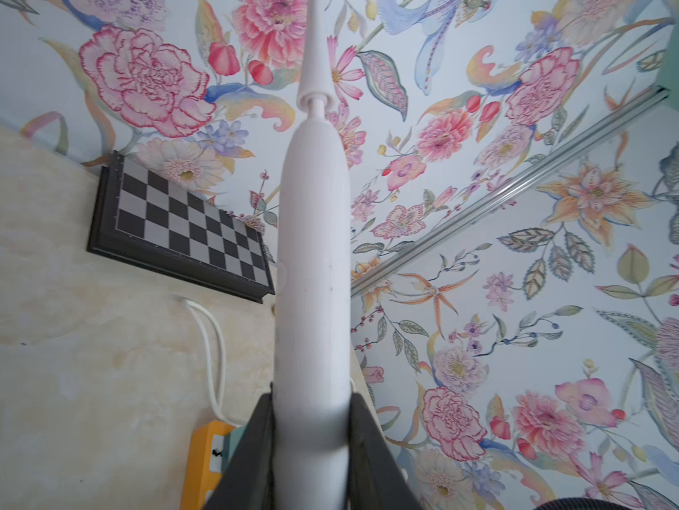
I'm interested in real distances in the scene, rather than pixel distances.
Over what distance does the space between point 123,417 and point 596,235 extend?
970mm

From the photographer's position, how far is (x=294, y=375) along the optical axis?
0.078 m

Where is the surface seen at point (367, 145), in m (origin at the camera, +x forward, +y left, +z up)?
(0.579, -0.054, 0.206)

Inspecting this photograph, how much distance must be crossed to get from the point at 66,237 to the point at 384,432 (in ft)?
2.716

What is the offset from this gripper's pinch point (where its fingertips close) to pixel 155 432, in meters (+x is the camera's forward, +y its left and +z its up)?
(0.202, 0.193, -0.133)

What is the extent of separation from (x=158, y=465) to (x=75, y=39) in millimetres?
460

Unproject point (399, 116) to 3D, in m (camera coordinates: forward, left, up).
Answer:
(0.556, -0.112, 0.249)

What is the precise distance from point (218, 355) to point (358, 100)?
457mm

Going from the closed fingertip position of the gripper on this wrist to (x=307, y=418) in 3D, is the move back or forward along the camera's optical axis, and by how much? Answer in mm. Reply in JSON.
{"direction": "back", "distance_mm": 19}

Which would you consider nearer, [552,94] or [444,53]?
[444,53]

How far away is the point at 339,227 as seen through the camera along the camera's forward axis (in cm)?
8.3

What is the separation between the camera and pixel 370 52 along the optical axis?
17.53 inches

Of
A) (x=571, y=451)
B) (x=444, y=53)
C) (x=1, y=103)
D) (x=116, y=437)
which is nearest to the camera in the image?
(x=116, y=437)

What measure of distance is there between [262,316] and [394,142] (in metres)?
0.428

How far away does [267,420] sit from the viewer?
80 mm

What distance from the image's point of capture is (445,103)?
57.4 centimetres

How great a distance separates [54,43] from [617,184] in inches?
43.37

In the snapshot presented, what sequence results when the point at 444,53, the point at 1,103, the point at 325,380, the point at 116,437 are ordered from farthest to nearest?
1. the point at 444,53
2. the point at 1,103
3. the point at 116,437
4. the point at 325,380

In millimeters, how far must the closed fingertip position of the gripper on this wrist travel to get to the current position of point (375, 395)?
845

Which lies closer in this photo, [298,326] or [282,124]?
[298,326]

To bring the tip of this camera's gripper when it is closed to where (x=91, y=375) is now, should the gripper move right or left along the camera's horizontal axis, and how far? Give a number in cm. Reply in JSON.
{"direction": "left", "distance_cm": 24.5}

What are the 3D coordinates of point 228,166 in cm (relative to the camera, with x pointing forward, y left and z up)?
(49.7, 20.2, 15.0)

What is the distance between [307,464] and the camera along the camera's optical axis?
0.076m

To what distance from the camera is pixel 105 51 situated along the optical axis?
32.0cm

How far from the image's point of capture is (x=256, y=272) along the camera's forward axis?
55.4 centimetres

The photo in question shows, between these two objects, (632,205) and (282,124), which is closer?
(282,124)

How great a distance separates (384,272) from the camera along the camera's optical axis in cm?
96.2
